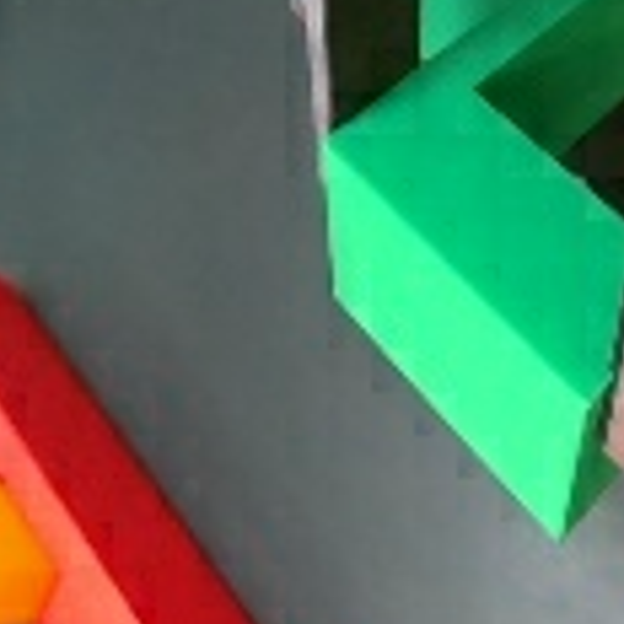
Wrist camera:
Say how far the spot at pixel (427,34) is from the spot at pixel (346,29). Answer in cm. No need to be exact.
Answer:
approx. 7 centimetres
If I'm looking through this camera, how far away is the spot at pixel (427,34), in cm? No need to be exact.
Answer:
approx. 23 centimetres
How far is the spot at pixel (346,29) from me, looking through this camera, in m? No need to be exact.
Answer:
approx. 0.16 metres
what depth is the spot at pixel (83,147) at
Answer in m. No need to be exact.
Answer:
approx. 0.38 metres
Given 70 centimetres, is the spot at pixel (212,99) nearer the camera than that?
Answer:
yes
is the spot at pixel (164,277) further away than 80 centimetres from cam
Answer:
no
